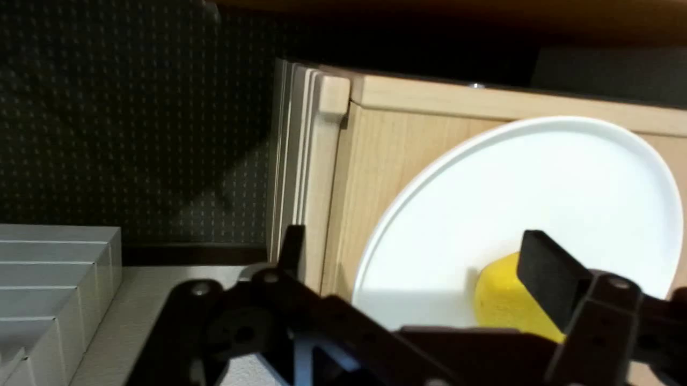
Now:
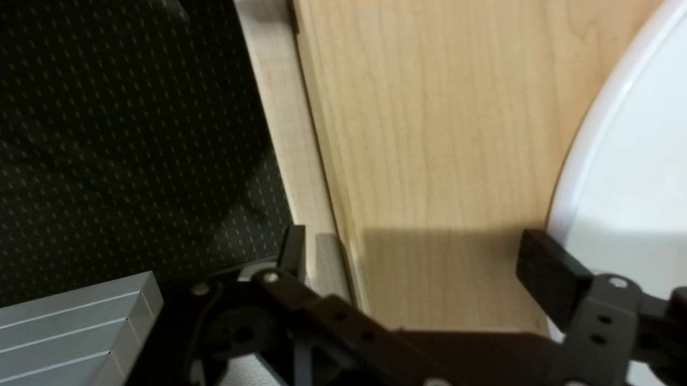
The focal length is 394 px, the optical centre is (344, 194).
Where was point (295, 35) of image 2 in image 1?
[340, 128]
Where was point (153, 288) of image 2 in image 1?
[118, 242]
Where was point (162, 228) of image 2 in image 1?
[135, 191]
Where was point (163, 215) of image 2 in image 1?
[140, 180]
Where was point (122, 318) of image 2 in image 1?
[89, 262]
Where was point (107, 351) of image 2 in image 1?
[73, 287]
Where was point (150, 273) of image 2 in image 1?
[118, 229]
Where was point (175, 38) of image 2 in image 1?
[203, 33]
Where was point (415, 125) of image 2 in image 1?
[389, 197]
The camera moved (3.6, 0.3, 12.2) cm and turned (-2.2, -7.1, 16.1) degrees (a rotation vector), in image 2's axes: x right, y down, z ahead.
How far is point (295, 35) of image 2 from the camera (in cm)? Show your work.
Match in image 1: (340, 128)
Lens distortion: small
Without the rotation = (340, 128) rotated by (2.2, 7.1, -16.1) degrees = (368, 109)
Disparity in y = 109 − 35 = 74 px
Pixels from centre = 109 − 194 = -85 px
Depth = (focal length × move down − pixels from centre × move ahead) / disparity = (394 × 0.3 − (-85) × 12.2) / 74 = (118.2 − (-1037)) / 74 = 1155.2 / 74 = 15.6 cm
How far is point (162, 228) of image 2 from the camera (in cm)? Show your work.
Match in image 1: (135, 191)
Lens distortion: small
Without the rotation = (135, 191) rotated by (2.2, 7.1, -16.1) degrees = (198, 225)
Disparity in x = 198 − 162 = 36 px
Pixels from centre = 198 − 344 = -146 px
Depth = (focal length × move right − pixels from centre × move ahead) / disparity = (394 × 3.6 − (-146) × 12.2) / 36 = (1418.4 − (-1781.2)) / 36 = 3199.6 / 36 = 88.9 cm
